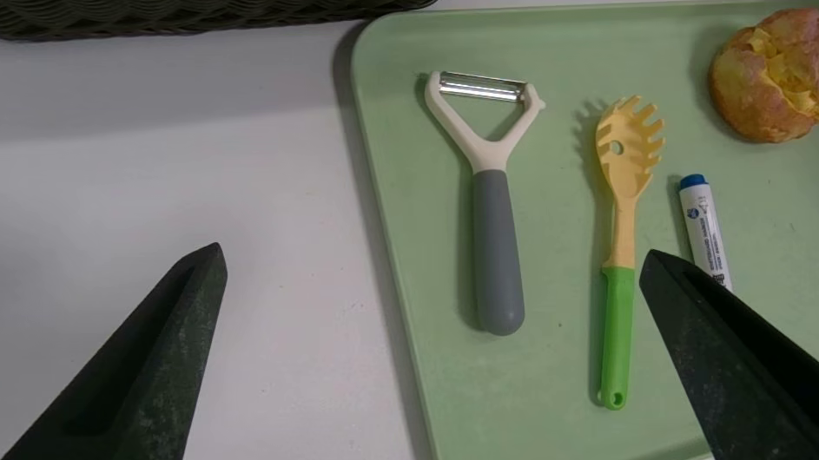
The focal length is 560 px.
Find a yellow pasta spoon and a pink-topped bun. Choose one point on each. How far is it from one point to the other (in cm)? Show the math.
Yellow pasta spoon: pixel (620, 244), depth ≈ 30.6 cm
Pink-topped bun: pixel (788, 75), depth ≈ 32.1 cm
Offset in the image plane ≈ 14.4 cm
Depth offset = 32.1 − 30.6 = 1.5 cm
Straight-line distance = √(offset in the image plane² + depth offset²) = √(14.4² + 1.5²) = 14.5 cm
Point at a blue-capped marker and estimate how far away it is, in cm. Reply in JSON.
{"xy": [702, 227], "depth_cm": 32.1}
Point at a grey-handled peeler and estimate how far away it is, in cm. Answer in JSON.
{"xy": [493, 218], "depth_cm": 28.6}
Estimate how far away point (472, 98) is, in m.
0.31
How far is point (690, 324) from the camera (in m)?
0.10
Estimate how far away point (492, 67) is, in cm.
32.3
